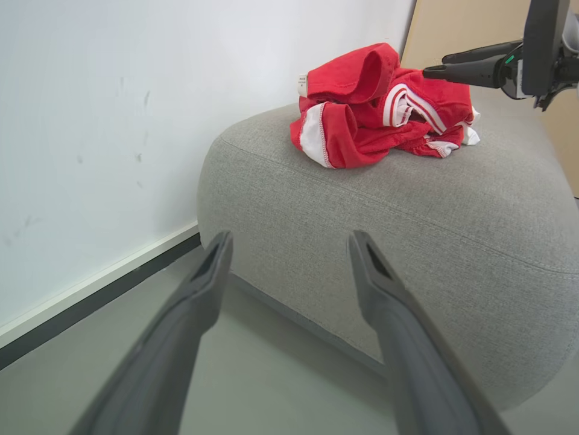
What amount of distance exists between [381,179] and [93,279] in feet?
1.608

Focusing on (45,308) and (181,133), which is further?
(181,133)

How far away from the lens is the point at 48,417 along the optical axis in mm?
367

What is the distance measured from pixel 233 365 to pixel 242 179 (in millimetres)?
304

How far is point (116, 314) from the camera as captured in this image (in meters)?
0.515

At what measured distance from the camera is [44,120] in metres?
0.364

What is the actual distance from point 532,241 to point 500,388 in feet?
0.577

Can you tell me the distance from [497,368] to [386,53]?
14.80 inches

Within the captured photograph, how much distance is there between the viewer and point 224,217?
452 millimetres

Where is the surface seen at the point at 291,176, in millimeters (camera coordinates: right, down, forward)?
(3, -54, 389)

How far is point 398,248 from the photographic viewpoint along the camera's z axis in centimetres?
33.4

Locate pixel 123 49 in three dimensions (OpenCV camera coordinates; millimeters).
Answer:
(-233, -236, 413)

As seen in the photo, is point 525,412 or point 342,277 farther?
point 525,412

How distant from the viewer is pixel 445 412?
0.062 m

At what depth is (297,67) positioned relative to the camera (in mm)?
772

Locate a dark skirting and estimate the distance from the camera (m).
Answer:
[53, 326], 0.457 m

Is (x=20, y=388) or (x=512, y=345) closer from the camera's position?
(x=512, y=345)

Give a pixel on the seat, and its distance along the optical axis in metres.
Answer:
[415, 241], 0.327 metres

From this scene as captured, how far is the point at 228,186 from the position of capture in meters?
0.431
